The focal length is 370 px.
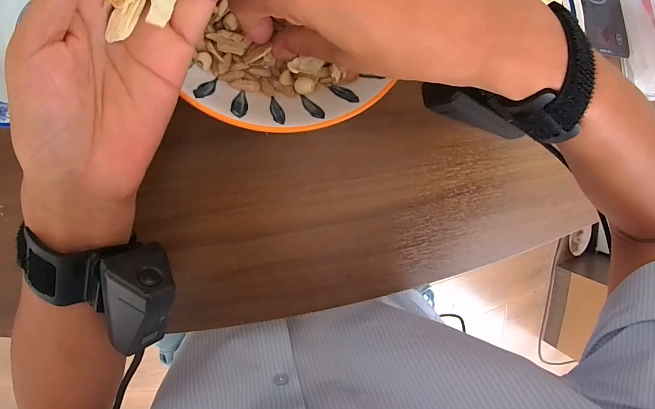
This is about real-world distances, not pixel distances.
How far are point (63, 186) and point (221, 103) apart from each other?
0.315 ft

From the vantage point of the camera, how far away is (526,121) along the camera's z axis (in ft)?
0.487

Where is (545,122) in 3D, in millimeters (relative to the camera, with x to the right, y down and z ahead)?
(102, -35, 146)

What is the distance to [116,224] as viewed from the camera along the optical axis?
16.1cm

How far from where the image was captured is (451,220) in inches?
11.76

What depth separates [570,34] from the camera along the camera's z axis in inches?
5.13

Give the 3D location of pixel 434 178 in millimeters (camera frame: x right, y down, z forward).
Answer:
(86, -20, 286)

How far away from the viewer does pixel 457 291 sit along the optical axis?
138.0 centimetres

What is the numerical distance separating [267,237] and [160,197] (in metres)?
0.079

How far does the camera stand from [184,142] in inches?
9.11

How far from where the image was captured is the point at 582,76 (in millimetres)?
128

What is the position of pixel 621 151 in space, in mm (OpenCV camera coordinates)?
(157, -22, 148)

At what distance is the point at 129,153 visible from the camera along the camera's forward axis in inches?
5.58

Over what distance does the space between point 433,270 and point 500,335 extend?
1.477m

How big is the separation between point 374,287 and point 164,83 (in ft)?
0.713

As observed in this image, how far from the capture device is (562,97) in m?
0.131
